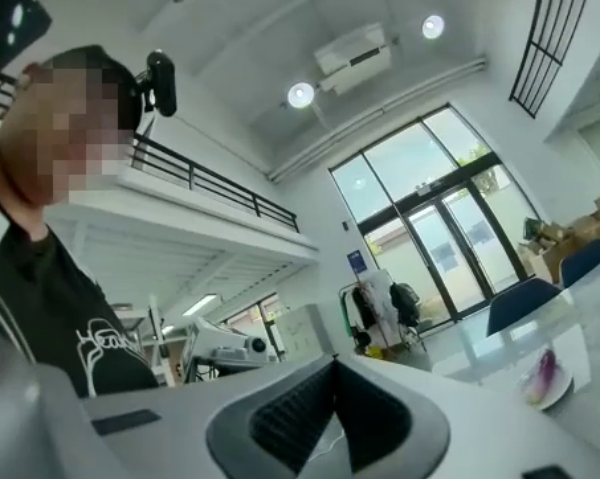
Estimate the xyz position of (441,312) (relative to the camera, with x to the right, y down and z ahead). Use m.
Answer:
(2.771, 1.431, 3.161)

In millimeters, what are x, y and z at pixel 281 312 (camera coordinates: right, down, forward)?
(-504, 1835, 4879)

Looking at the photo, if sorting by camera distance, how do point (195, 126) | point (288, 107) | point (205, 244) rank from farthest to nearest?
point (288, 107) > point (195, 126) > point (205, 244)

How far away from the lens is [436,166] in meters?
3.78

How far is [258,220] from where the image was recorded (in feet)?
10.53

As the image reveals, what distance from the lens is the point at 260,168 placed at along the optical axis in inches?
199.43

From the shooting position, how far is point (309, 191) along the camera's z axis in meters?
5.16

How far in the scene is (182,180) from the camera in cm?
267.8

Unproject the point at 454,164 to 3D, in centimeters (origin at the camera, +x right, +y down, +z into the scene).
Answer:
(334.2, -178.2, 355.1)

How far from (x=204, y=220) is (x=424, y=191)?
416.4 centimetres

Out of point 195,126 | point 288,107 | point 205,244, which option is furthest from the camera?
point 288,107

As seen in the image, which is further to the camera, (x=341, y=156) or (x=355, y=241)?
(x=341, y=156)

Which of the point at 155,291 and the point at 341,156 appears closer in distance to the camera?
the point at 155,291

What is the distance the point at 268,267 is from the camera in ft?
15.27

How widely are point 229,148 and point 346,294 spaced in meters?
3.89

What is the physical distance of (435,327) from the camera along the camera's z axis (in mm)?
3101

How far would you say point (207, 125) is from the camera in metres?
3.76

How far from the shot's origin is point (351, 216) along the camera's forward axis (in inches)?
174.35

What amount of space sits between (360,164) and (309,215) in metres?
1.82

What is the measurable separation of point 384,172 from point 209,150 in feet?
12.42

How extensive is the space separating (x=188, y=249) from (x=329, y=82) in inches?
163.23

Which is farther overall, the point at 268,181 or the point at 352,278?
the point at 268,181

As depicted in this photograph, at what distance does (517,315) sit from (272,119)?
219.24 inches
